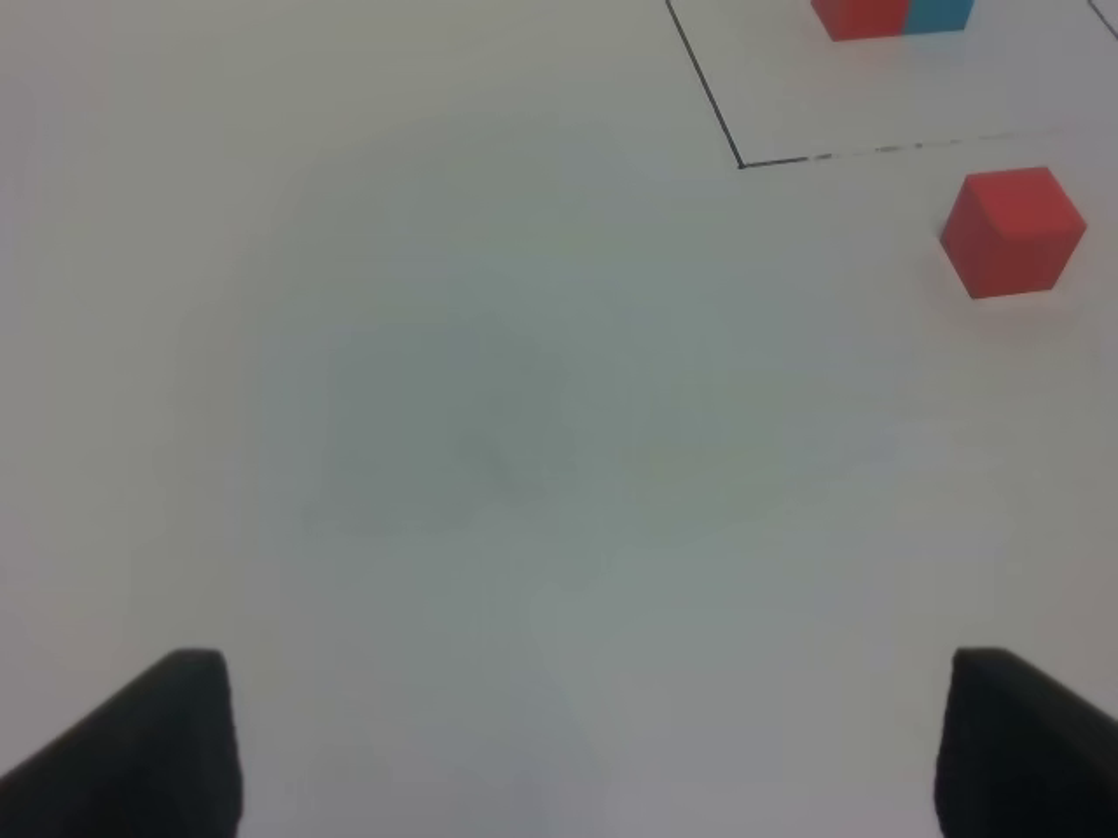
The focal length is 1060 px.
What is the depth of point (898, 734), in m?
0.360
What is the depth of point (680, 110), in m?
0.569
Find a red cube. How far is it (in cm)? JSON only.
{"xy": [1012, 229], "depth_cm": 46.2}
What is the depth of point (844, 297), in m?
0.484
